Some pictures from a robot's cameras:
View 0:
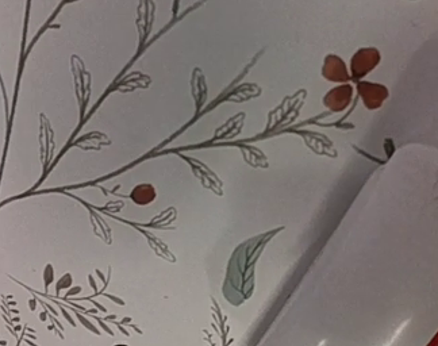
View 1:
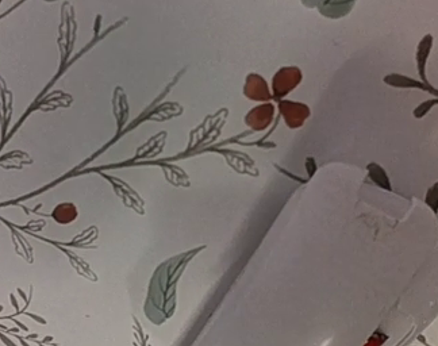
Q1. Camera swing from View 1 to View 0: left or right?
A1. Left.

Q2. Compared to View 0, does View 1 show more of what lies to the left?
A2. No.

